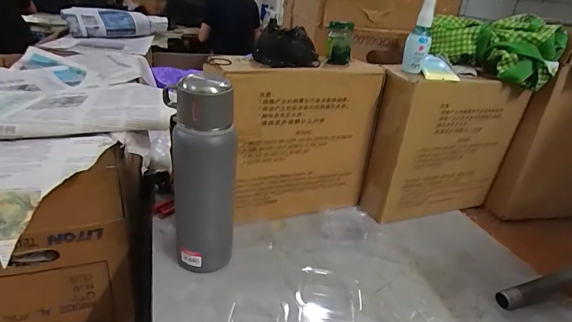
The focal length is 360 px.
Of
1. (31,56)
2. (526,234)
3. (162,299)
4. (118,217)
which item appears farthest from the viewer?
(31,56)

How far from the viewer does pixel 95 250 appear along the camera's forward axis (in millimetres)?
644

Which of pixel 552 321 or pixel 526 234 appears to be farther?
pixel 526 234

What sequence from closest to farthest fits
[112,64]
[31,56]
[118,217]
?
[118,217], [31,56], [112,64]

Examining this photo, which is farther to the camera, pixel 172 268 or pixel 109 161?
pixel 109 161

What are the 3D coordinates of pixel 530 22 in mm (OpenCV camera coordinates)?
(436, -248, 633)

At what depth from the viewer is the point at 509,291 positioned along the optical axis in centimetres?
51.6

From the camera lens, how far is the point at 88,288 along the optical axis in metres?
0.672

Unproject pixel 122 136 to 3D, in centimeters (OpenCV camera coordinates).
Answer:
(-25.8, -3.8, 55.9)

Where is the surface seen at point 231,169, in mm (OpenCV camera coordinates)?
(-71, 12, 464)

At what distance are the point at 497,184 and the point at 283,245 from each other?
18.71 inches

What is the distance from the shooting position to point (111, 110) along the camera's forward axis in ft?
1.965

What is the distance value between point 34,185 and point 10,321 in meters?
0.379

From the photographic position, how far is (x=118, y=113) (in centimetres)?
59.4

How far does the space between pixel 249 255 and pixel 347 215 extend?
0.199 m

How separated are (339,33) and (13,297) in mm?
735

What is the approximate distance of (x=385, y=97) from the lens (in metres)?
0.627

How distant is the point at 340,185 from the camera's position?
681 mm

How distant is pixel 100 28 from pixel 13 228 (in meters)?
1.198

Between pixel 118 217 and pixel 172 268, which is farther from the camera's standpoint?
pixel 118 217

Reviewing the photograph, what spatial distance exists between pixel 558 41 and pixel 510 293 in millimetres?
416

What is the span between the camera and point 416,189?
2.201 feet

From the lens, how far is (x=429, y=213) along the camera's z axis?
2.369 ft
